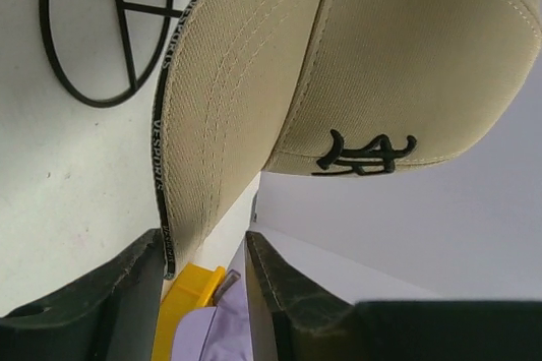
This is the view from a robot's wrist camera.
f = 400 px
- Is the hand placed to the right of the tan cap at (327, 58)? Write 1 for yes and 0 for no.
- 0
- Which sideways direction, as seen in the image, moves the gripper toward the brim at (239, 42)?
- right
